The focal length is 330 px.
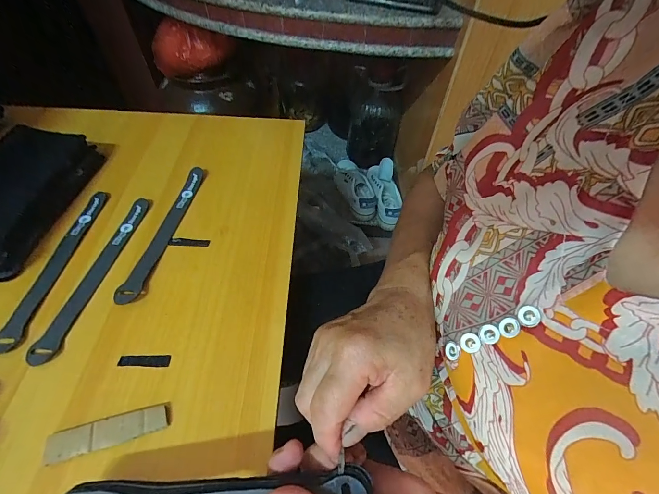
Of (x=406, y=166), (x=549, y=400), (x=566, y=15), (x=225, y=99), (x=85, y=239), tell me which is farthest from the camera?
(x=406, y=166)

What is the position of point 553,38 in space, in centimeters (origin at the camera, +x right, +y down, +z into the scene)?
(14.7, -13.7, 21.5)

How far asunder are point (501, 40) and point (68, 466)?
2.641 feet

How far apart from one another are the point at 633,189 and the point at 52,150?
1.821ft

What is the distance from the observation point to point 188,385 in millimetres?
286

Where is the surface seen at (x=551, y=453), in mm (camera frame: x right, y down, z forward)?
(110, 102, 162)

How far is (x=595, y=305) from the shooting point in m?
0.160

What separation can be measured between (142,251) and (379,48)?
0.543 meters

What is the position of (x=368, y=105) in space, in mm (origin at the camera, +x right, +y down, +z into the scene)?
(120, -434, 1013)

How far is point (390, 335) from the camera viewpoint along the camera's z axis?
0.199 metres

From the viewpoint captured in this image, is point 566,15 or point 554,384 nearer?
point 554,384

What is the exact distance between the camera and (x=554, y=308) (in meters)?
0.182

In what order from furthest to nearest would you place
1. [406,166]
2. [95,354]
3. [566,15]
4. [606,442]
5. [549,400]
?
[406,166]
[95,354]
[566,15]
[549,400]
[606,442]

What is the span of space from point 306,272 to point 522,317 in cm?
72.2

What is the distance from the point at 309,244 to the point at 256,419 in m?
0.617

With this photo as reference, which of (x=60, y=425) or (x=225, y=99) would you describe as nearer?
(x=60, y=425)

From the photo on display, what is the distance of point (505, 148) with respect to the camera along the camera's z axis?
0.746 feet

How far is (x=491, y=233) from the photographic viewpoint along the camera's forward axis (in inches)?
8.38

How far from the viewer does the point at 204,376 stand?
292 millimetres

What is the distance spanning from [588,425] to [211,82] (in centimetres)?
106.6

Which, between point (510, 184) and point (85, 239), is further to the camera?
point (85, 239)

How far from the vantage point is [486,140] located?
23.4 centimetres

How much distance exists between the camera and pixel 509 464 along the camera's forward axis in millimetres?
176
